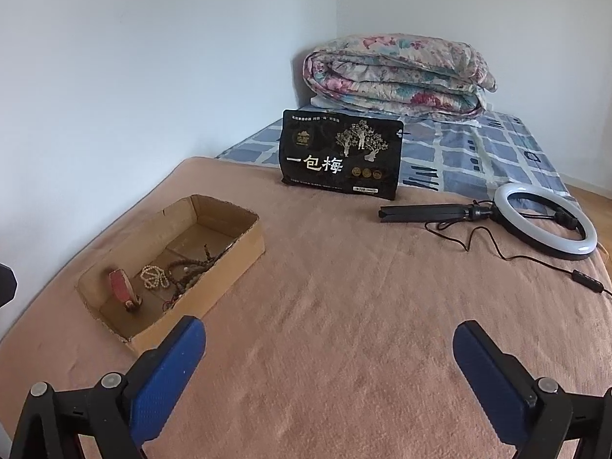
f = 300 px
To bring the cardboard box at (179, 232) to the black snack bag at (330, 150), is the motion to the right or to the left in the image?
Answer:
right
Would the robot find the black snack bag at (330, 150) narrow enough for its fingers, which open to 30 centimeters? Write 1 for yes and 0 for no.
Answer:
1
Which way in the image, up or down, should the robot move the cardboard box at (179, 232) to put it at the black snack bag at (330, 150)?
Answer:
up
